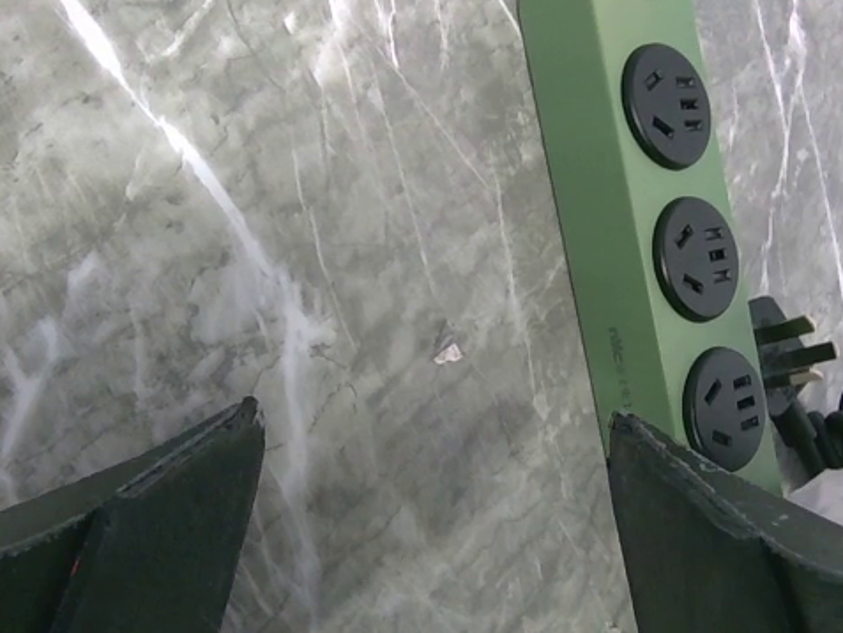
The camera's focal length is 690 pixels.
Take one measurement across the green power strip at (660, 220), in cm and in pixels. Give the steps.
Real size ≈ 5.2 cm
Edge pixels: (563, 239), (728, 207)
Size in pixels = sqrt((728 - 563)^2 + (239 - 207)^2) = 168 px
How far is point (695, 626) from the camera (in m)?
0.095
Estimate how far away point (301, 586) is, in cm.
15.8
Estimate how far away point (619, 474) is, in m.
0.139
